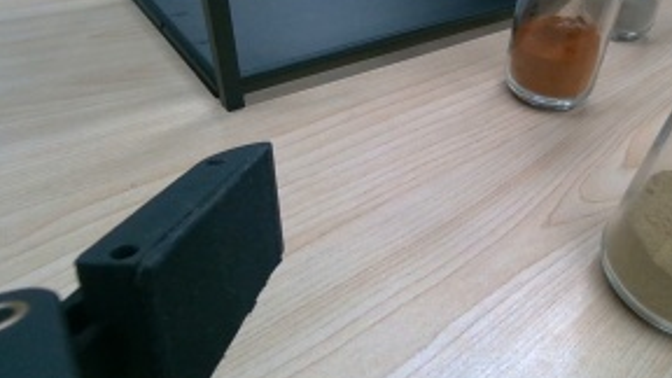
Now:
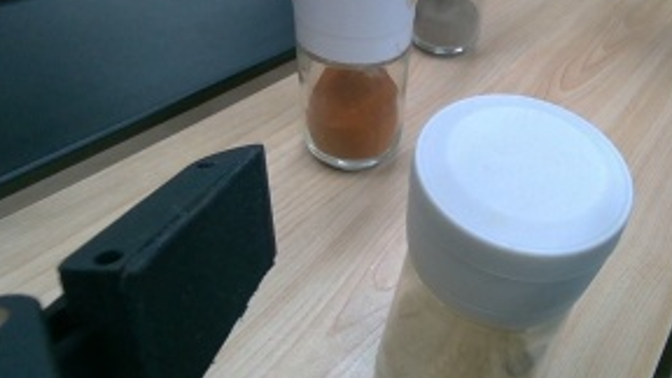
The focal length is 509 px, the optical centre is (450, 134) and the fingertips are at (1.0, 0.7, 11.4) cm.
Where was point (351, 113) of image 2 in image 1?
[559, 50]
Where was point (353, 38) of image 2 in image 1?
out of view
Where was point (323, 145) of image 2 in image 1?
[526, 81]
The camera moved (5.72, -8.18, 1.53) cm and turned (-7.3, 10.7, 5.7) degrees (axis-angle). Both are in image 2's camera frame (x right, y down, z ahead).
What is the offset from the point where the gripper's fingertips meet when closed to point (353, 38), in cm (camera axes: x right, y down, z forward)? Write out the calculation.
Match in image 1: out of view, so can't triangulate
Depth by eye ~ 25.1 cm
Right of the camera = (x - centre x) * depth / focal length = (353 - 450) * 25.1 / 509 = -4.8 cm
Down from the camera = (y - centre y) * depth / focal length = (38 - 134) * 25.1 / 509 = -4.7 cm
Offset = (right, down, depth) - fingertips = (-4.8, -4.7, 25.1) - (1.0, 0.7, 11.4) = (-5.8, -5.4, 13.7) cm
If I closed now, would that point be between the fingertips? no
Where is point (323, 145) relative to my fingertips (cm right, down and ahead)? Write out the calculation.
Match in image 1: (526, 81)
Lens distortion: small
With the camera's turn undone = (526, 81) rotated by (7.3, -10.7, -5.7) degrees = (422, 12)
Disparity in y = 12 - 145 = -133 px
Pixels from centre = 12 - 134 = -122 px
Depth = (focal length * move down - pixels from centre * move ahead) / disparity = (509 * (-8.18) - (-122) * 1.53) / (-133) = (-4163.62 - (-186.66)) / (-133) = -3976.96 / (-133) = 29.9 cm
Right of the camera = (x - centre x) * depth / focal length = (323 - 450) * 29.9 / 509 = -7.5 cm
Down from the camera = (y - centre y) * depth / focal length = (145 - 134) * 29.9 / 509 = 0.6 cm
Offset = (right, down, depth) - fingertips = (-7.5, 0.6, 29.9) - (1.0, 0.7, 11.4) = (-8.5, -0.1, 18.5) cm
If I closed now, would that point be between the fingertips? no
